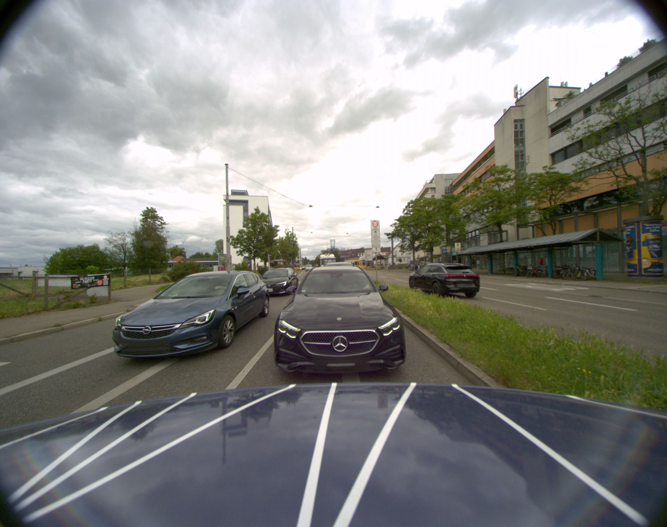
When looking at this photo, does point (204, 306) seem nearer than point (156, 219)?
Yes

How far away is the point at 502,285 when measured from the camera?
17.8 metres

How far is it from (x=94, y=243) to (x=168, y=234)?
49.0ft

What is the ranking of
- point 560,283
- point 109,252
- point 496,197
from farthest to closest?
1. point 109,252
2. point 496,197
3. point 560,283

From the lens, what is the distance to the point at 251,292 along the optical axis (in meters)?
6.16

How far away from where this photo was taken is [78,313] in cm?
863

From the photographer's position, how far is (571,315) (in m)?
7.57

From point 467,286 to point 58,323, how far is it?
13590 mm

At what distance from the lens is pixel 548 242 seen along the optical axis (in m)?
18.7

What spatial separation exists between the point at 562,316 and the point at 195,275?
60.0 ft

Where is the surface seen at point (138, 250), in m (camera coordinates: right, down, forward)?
(-39.44, -3.08, 47.06)

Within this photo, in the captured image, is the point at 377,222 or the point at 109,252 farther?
the point at 109,252

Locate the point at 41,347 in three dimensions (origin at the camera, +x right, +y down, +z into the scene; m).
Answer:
(-6.68, 1.85, 5.33)

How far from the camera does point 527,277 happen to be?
68.2ft

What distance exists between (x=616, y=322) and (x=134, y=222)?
6351 cm

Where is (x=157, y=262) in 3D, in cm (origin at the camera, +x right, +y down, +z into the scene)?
(-3593, -69, 4746)

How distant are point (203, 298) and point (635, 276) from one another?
24554 millimetres

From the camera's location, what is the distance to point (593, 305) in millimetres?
9476

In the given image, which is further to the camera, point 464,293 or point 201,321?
point 464,293

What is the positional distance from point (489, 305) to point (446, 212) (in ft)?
100

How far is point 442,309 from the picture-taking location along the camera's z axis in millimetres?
6094

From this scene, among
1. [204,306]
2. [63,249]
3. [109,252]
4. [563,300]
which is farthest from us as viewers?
[109,252]

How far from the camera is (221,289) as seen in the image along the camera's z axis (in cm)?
567
